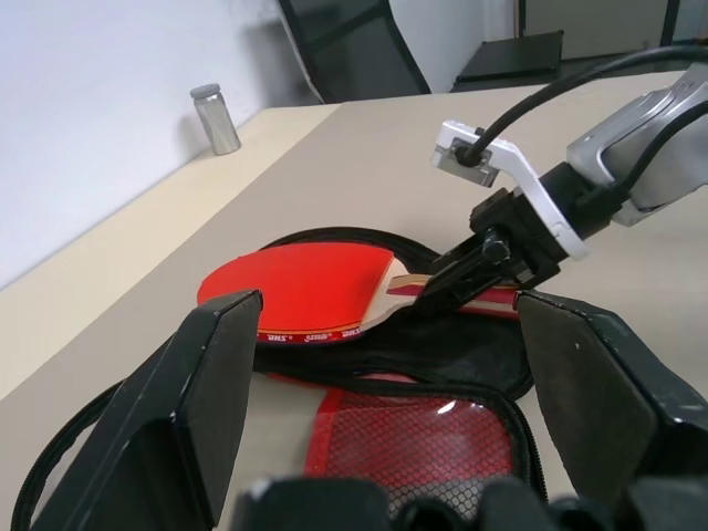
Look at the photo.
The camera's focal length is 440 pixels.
Q: camera to the spot at pixel (474, 261) distance pls
A: 27 cm
Q: Does the spot at pixel (158, 377) or the spot at pixel (581, 239) sit farther from the camera?
A: the spot at pixel (581, 239)
Q: Tell me the distance from the viewpoint to the spot at pixel (495, 433).
A: 25 cm
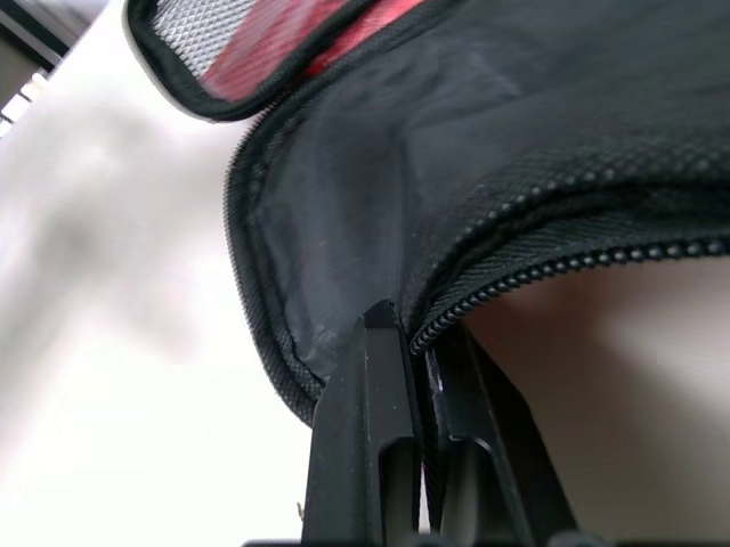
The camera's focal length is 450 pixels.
Q: camera to the spot at pixel (502, 422) distance pls
A: 6 cm
Q: Does the spot at pixel (151, 68) or the spot at pixel (424, 432) sit farther from the camera?
A: the spot at pixel (151, 68)
Q: Tell me the distance from the viewpoint to the spot at pixel (74, 315).
A: 24 cm
